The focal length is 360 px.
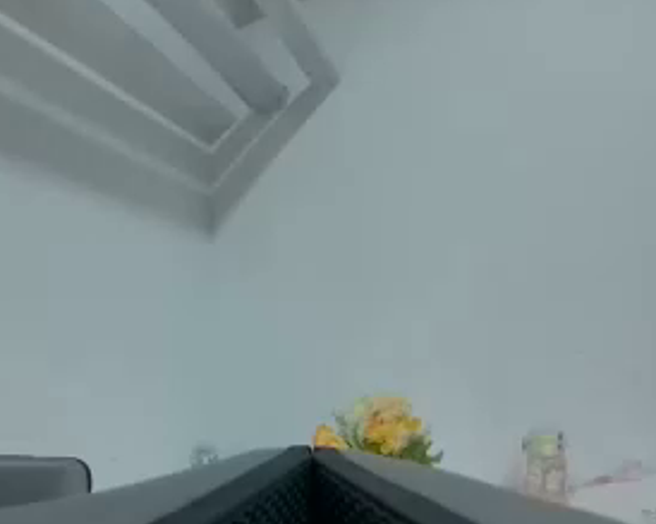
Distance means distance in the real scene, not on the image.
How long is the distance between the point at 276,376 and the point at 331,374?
6.66 inches

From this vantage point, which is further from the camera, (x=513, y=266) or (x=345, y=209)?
(x=345, y=209)

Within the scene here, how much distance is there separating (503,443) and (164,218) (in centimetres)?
109.9

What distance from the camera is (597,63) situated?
2.706 ft

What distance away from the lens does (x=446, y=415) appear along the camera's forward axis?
0.81 metres

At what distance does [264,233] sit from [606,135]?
3.304 ft

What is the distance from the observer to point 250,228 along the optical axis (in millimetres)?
1143

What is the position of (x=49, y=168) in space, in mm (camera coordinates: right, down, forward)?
(-647, -224, 706)

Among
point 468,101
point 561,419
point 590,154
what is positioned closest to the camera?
point 561,419

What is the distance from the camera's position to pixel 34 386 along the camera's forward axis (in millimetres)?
572

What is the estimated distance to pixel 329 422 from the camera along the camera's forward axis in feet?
2.98

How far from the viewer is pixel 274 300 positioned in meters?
1.05

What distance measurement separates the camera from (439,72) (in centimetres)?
100.4

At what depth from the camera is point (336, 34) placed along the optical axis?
1191mm

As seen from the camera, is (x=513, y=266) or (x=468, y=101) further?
(x=468, y=101)

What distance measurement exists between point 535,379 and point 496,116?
68.8cm

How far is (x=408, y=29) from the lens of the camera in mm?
1080

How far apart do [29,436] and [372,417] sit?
64.9 cm

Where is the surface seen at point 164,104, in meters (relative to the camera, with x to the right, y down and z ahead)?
(-0.546, -0.535, 1.102)

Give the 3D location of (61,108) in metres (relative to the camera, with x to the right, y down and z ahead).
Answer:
(-0.670, -0.394, 0.754)

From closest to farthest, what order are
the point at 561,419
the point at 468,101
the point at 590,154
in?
the point at 561,419
the point at 590,154
the point at 468,101

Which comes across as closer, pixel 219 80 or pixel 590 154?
pixel 590 154

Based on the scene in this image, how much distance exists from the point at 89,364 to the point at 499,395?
3.080 ft
